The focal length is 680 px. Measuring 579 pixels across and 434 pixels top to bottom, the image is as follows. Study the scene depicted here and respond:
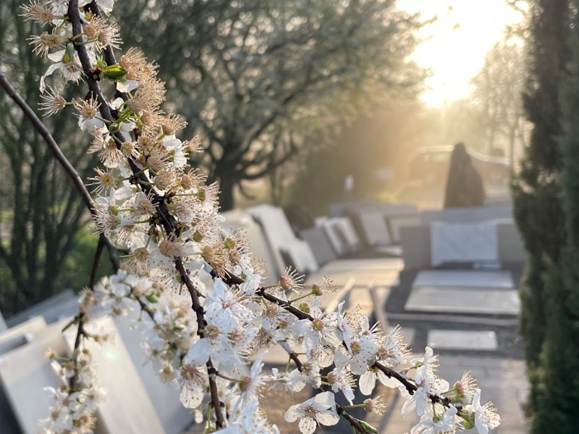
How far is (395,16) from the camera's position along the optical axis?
338 inches

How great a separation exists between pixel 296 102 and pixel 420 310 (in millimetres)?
3190

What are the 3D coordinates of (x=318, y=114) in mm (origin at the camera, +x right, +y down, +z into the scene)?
(494, -1736, 11470)

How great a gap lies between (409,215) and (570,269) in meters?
9.57

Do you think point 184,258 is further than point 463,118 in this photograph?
No

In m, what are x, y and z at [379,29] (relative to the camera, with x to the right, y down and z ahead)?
(1.09, -2.29, 8.24)

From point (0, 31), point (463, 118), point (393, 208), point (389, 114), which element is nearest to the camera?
point (0, 31)

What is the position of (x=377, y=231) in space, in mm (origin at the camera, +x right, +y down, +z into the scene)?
(1581, 247, 12291)

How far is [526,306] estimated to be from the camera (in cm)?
435

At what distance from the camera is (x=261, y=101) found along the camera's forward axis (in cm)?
772

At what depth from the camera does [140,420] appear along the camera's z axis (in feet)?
13.2

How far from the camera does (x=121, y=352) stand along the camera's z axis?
4.25 m

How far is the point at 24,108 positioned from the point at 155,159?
13.2 inches

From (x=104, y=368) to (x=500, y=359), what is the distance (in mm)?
3552

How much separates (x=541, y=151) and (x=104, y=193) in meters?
3.79

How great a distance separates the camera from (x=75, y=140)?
19.4ft

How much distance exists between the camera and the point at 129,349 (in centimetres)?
459

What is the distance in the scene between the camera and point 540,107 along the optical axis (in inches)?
168

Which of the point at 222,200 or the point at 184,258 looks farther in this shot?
the point at 222,200

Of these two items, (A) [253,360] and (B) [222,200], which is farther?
(B) [222,200]

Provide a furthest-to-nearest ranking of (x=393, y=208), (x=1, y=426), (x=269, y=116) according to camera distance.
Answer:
1. (x=393, y=208)
2. (x=269, y=116)
3. (x=1, y=426)

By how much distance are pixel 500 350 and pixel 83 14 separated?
5.68 m

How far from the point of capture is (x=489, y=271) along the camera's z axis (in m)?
8.77
